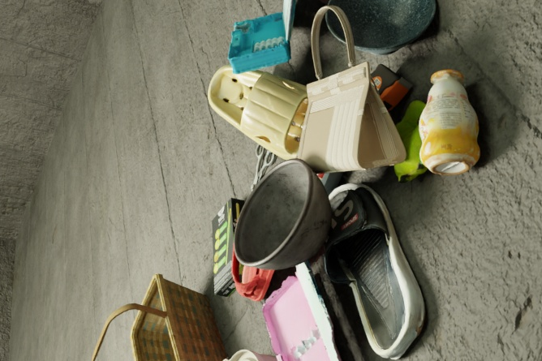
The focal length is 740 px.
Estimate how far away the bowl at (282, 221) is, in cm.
91.6
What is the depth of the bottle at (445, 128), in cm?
79.0
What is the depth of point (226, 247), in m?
1.256
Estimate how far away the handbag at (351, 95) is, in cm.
89.3
